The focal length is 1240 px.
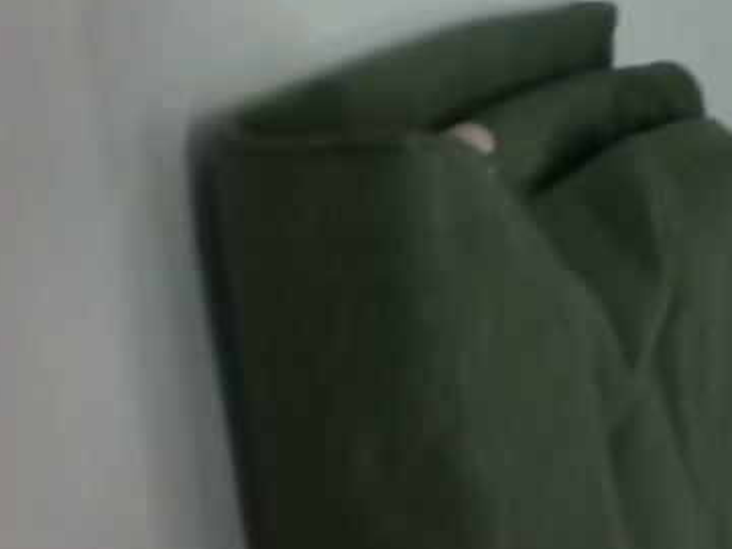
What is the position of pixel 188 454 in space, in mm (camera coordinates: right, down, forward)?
(-26, 26, 184)

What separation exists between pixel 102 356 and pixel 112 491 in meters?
0.02

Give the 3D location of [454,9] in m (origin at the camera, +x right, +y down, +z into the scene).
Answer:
(0.020, -0.062, 0.285)

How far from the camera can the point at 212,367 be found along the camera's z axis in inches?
7.50

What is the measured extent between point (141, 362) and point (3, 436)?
0.091ft

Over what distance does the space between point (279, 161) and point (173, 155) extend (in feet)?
0.05

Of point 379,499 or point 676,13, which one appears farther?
point 676,13

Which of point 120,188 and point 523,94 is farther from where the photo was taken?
point 523,94

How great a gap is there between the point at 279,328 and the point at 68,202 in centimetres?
4.0

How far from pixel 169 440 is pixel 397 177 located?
5.0 cm

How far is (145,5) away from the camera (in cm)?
17.5

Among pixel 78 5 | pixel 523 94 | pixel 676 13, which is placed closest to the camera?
pixel 78 5

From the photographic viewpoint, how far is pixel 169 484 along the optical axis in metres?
0.18

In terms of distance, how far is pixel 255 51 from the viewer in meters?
0.20

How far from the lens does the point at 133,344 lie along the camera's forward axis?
0.17m

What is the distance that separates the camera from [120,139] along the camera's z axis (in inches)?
6.68

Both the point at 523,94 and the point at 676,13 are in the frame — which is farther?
the point at 676,13

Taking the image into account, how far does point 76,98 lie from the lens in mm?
161

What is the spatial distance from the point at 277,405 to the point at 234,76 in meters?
0.05

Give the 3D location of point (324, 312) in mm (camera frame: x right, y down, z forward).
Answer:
(-6, 6, 183)

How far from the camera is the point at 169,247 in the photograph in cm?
17.9

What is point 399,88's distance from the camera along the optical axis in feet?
0.82

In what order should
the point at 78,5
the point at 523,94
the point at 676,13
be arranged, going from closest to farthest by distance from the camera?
the point at 78,5, the point at 523,94, the point at 676,13
